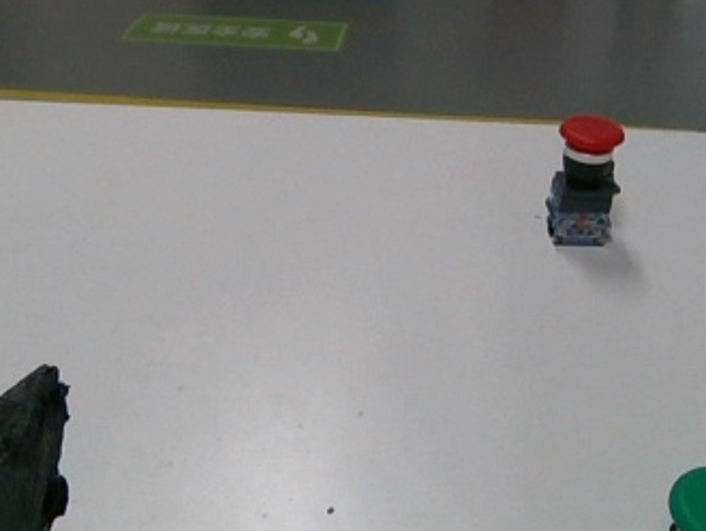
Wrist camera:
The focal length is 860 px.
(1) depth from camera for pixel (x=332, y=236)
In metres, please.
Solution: Looks like 0.535 metres.
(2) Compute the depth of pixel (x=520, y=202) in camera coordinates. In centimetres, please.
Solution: Pixel (x=520, y=202) sits about 57.0 centimetres away.
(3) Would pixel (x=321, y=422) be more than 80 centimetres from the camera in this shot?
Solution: No.
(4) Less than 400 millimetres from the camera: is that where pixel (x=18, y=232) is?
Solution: No.
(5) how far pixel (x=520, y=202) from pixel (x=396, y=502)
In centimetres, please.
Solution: Just about 26.4 centimetres.
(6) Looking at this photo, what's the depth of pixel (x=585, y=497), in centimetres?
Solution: The depth is 37.2 centimetres.
